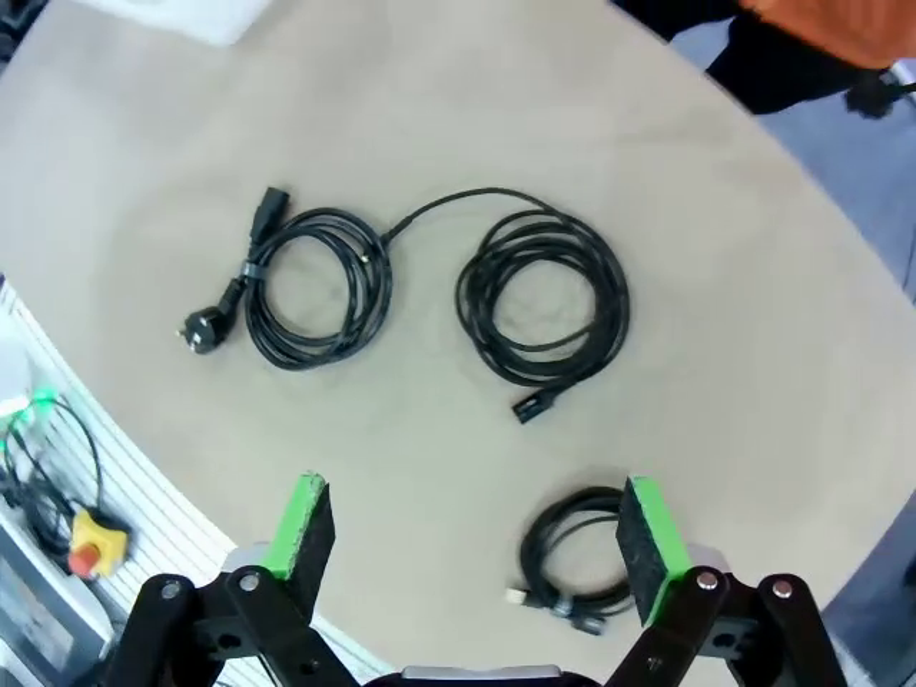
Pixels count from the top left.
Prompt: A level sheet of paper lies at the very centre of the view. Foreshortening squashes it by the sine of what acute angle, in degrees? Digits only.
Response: 84

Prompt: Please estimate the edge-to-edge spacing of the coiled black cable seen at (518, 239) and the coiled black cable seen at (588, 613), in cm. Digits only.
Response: 7.1

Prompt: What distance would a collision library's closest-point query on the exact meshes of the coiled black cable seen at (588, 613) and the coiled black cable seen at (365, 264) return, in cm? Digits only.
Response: 19.3

